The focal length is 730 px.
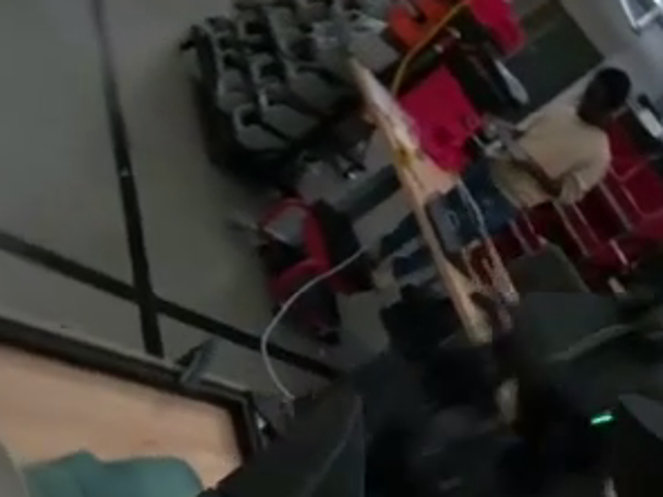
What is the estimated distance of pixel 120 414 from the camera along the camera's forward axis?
0.698 metres

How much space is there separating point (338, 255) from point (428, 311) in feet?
1.454

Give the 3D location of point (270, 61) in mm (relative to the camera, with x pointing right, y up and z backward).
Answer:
(-254, 815, -3339)

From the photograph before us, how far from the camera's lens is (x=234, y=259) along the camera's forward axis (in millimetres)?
2946

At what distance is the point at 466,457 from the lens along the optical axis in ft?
1.018

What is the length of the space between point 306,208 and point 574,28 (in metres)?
3.127

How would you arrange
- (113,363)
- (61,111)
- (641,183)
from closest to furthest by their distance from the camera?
(113,363), (61,111), (641,183)

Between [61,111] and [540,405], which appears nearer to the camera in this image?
[540,405]

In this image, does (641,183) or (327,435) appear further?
(641,183)

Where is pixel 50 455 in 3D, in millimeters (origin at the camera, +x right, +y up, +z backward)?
(-227, -170, -611)

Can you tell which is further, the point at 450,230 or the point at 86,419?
the point at 450,230

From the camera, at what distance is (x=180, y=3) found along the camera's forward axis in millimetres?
4200

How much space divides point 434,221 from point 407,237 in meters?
0.618

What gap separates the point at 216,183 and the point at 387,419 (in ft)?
9.802

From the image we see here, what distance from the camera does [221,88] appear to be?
3.394 meters

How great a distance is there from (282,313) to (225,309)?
310mm

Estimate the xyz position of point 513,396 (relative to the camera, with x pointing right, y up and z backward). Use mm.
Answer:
(77, -63, -297)

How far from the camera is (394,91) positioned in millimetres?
3028

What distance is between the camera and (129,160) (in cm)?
279.4

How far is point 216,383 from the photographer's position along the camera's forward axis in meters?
0.821

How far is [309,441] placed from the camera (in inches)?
3.38

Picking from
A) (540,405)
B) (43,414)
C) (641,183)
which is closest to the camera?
(540,405)

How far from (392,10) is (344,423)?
3.071m
